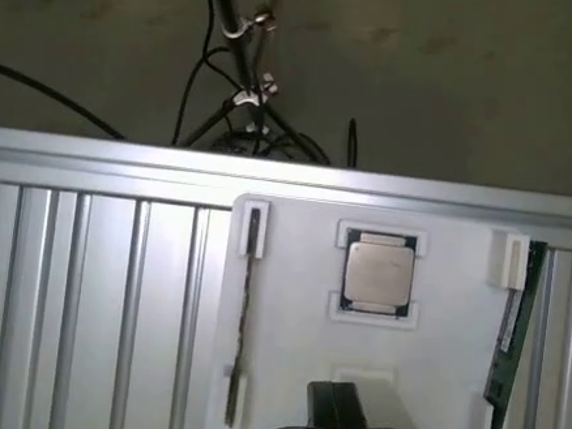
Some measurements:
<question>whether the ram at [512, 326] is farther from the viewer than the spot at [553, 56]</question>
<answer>no</answer>
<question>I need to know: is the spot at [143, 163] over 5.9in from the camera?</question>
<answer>yes</answer>
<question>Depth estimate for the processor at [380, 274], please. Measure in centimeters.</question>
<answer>~32.5cm</answer>
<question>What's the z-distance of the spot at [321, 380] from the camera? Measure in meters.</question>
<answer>~0.336m</answer>
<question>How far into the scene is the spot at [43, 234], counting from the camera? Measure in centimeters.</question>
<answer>~34.4cm</answer>
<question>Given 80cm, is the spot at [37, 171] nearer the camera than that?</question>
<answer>yes</answer>
